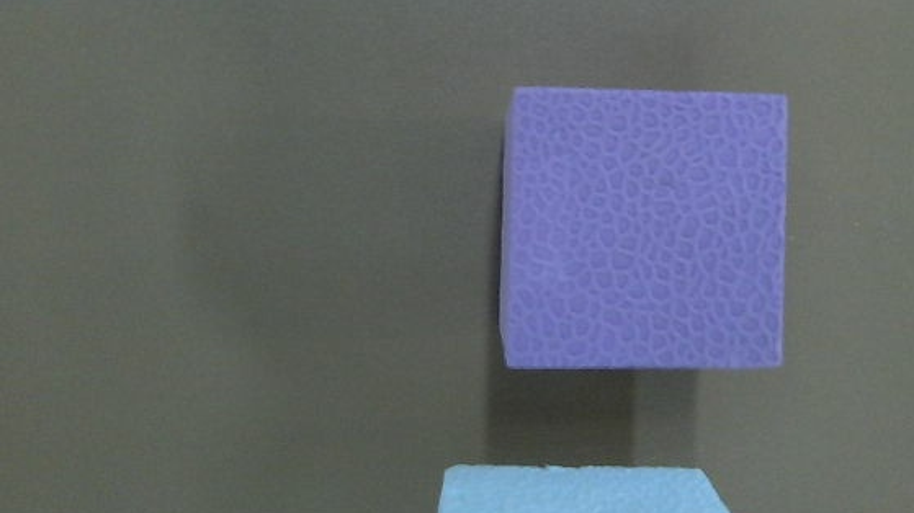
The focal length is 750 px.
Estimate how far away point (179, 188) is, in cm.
21.6
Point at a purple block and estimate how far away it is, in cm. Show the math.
Position in the image: (645, 219)
Edge pixels: (504, 226), (783, 233)
Size in the image = √((783 - 504)² + (233 - 226)²) = 279 px
Physical size ≈ 6.1 cm
Distance from the camera = focal length · physical size / size in the image = 750 · 6.1 / 279 = 16.4 cm
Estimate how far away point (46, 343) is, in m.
0.214
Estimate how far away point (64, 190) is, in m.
0.214
